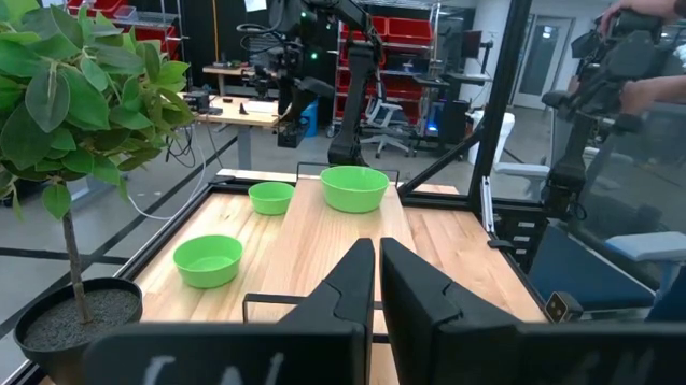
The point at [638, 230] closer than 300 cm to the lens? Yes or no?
Yes.
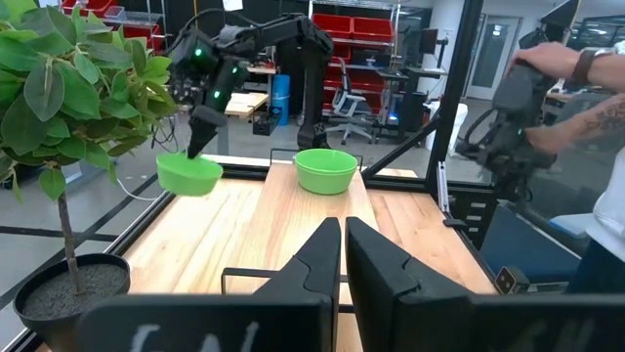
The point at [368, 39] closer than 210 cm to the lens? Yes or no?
No.
